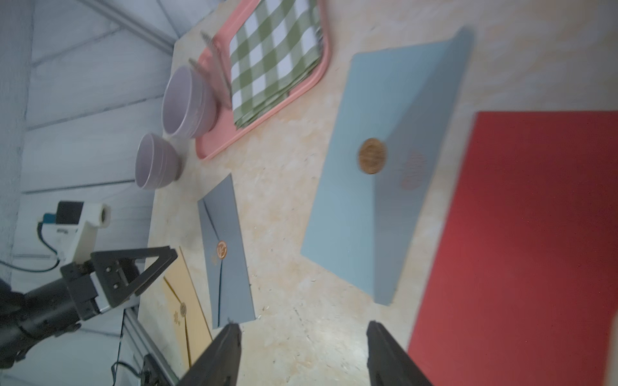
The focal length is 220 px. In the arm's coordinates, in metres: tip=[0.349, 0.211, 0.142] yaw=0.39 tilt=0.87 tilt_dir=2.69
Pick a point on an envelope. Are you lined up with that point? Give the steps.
Envelope: pixel (402, 86)
Where the gripper would land if lowered straight down: (393, 283)
Error right in the image ≈ 0.018 m
Error up in the image ≈ 0.169 m
Image right, in the arm's axes = (cos(yaw), sin(yaw)) = (cos(0.39), sin(0.39)) = (0.925, 0.380)
Image up, in the arm's axes = (-sin(yaw), cos(yaw)) = (-0.380, 0.925)
Move = error right * image right + error up * image up = 0.018 * (0.925, 0.380) + 0.169 * (-0.380, 0.925) = (-0.048, 0.163) m
Target = tip + move = (0.349, 0.211) + (-0.048, 0.163) = (0.301, 0.374) m
Distance to move = sqrt((-0.048)^2 + 0.163^2) = 0.170 m
Lined up (within 0.02 m)? 0.170 >= 0.02, so no
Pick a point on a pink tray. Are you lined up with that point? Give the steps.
Pink tray: pixel (211, 143)
Where the gripper would land if lowered straight down: (393, 283)
Error right in the image ≈ -0.315 m
Error up in the image ≈ 0.197 m
Image right, in the arm's axes = (cos(yaw), sin(yaw)) = (cos(0.39), sin(0.39)) = (0.925, 0.380)
Image up, in the arm's axes = (-sin(yaw), cos(yaw)) = (-0.380, 0.925)
Move = error right * image right + error up * image up = -0.315 * (0.925, 0.380) + 0.197 * (-0.380, 0.925) = (-0.366, 0.063) m
Target = tip + move = (0.349, 0.211) + (-0.366, 0.063) = (-0.017, 0.274) m
Distance to move = sqrt((-0.366)^2 + 0.063^2) = 0.371 m
Lined up (within 0.02 m)? 0.371 >= 0.02, so no
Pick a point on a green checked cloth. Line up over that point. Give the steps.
Green checked cloth: pixel (275, 44)
Where the gripper would land if lowered straight down: (393, 283)
Error right in the image ≈ -0.136 m
Error up in the image ≈ 0.283 m
Image right, in the arm's axes = (cos(yaw), sin(yaw)) = (cos(0.39), sin(0.39)) = (0.925, 0.380)
Image up, in the arm's axes = (-sin(yaw), cos(yaw)) = (-0.380, 0.925)
Move = error right * image right + error up * image up = -0.136 * (0.925, 0.380) + 0.283 * (-0.380, 0.925) = (-0.233, 0.210) m
Target = tip + move = (0.349, 0.211) + (-0.233, 0.210) = (0.116, 0.421) m
Distance to move = sqrt((-0.233)^2 + 0.210^2) = 0.314 m
Lined up to begin with (within 0.02 m)? 0.314 >= 0.02, so no
